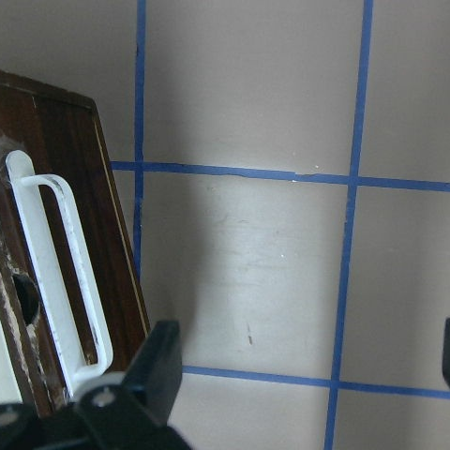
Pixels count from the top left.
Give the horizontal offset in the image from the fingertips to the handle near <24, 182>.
left: 20.7 centimeters
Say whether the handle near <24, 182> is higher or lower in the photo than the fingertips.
higher
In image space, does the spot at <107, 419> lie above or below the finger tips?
below
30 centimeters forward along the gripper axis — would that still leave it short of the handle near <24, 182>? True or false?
false
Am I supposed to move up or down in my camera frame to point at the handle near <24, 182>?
up
